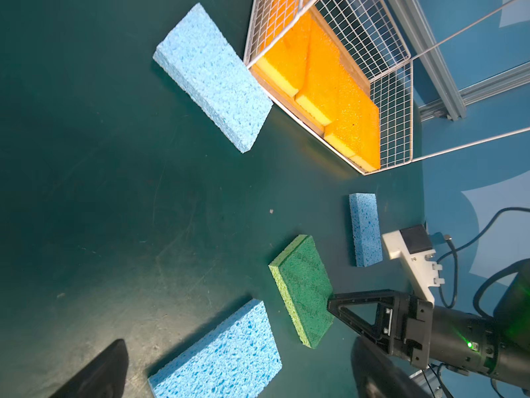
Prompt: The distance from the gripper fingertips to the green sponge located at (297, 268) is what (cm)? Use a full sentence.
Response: Measured at the fingertips, my distance to the green sponge located at (297, 268) is 18.4cm.

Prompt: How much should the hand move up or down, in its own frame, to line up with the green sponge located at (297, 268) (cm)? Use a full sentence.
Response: In the gripper's frame, the vertical correction needed to align with the green sponge located at (297, 268) is 8.9cm down.

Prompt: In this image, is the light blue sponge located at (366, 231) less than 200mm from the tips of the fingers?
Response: No.

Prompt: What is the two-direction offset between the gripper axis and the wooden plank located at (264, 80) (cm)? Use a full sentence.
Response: The in-plane displacement from the gripper axis to the wooden plank located at (264, 80) amounts to 2.9cm to the right and 9.8cm up.

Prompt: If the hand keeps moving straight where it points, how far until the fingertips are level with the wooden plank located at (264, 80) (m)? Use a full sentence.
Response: The axial distance from the jaws to the wooden plank located at (264, 80) is 0.241m.

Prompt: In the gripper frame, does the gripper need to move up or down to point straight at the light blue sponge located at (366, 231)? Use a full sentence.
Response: For pointing at the light blue sponge located at (366, 231), the required vertical shift in the gripper's own frame is down.

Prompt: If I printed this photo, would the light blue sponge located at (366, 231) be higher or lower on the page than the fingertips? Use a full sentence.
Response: In the photo, the light blue sponge located at (366, 231) appears higher than the fingertips.

